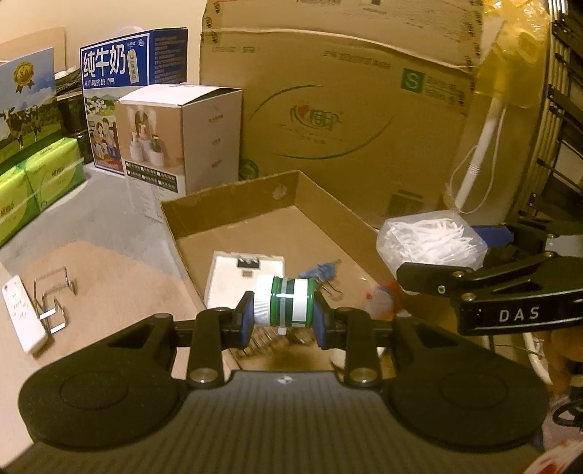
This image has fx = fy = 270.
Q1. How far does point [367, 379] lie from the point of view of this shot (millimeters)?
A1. 58 millimeters.

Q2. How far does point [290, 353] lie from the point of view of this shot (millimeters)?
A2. 248 millimeters.

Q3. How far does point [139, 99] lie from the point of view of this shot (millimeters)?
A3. 278 millimeters.

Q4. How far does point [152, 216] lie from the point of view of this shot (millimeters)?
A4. 380 millimeters.

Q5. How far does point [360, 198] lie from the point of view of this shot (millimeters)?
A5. 402 millimeters.

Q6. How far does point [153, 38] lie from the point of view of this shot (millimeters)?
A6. 294 millimeters.

